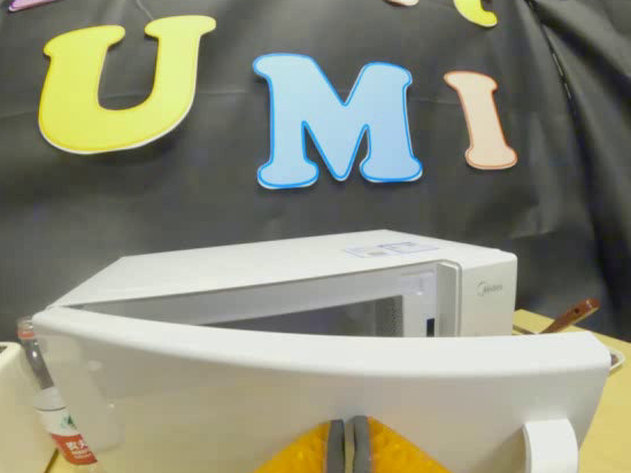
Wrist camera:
(1) Report the depth value at the surface at (493,60). Use centimetres. Leave out the unit.
Solution: 90.8
(2) The surface at (329,44) is how far from the camera, in centimetres? Leave out the unit.
Solution: 71.4
(3) Measure how much further back the surface at (143,427) is relative to the swung-out microwave door near (324,400). Use centimetres. Leave out the unit.
Solution: 2.7
(4) depth of the surface at (104,249)
Use centimetres. Leave out the unit.
Solution: 54.6
(5) Please report the distance between the lens and the surface at (370,402). Use centimetres. Leave out the unit.
Solution: 13.8
(6) how far away is the surface at (368,263) from the camera in this shot
Use centimetres. Leave out the unit.
Solution: 33.3
(7) Guess how far the surface at (514,415) is from the lens. Use centimetres. Leave out the unit.
Solution: 12.5
